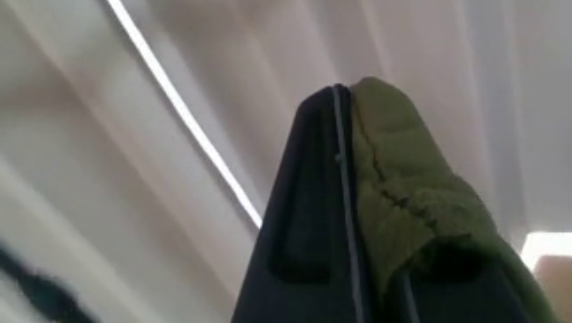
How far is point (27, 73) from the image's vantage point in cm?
68.4

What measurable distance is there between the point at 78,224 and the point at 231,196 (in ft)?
0.73

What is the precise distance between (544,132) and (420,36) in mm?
324

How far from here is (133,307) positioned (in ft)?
3.29

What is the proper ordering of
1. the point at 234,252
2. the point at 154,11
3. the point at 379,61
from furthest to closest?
the point at 234,252
the point at 379,61
the point at 154,11

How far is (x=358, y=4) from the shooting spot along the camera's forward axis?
28.12 inches

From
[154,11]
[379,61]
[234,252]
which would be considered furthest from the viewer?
[234,252]

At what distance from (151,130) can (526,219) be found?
743mm

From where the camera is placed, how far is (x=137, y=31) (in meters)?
0.67

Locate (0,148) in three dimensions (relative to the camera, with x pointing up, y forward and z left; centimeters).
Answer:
(1.7, 72.9, 35.5)

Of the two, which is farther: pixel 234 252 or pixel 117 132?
pixel 234 252

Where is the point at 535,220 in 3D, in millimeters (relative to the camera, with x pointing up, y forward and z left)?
(-117, 1119, -491)

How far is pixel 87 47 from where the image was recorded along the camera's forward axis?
2.237ft

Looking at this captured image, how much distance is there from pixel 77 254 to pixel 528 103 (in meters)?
0.73

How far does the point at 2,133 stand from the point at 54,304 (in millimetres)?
293

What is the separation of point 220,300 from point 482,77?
60.2 cm

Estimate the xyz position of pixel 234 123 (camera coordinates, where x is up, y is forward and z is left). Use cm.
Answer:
(5.2, 79.0, 7.0)

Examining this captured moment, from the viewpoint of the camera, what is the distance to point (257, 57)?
0.74m

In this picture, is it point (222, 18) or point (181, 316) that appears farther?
point (181, 316)

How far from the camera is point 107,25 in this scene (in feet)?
2.17

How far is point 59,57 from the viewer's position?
69.1 cm

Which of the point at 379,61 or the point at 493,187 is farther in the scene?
the point at 493,187

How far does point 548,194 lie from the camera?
3.470 feet
